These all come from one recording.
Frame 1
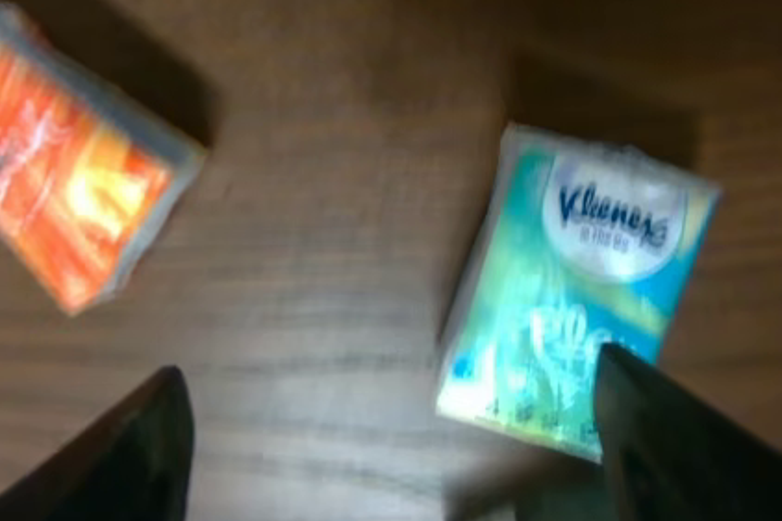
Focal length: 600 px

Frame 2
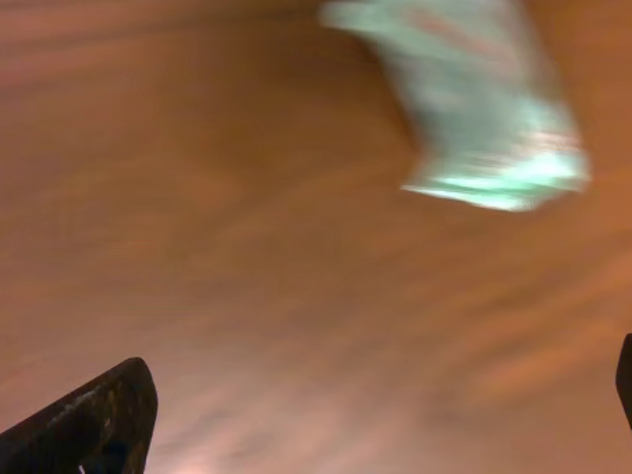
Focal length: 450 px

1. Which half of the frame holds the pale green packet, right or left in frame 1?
right
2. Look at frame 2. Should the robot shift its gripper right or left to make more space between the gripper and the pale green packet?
left
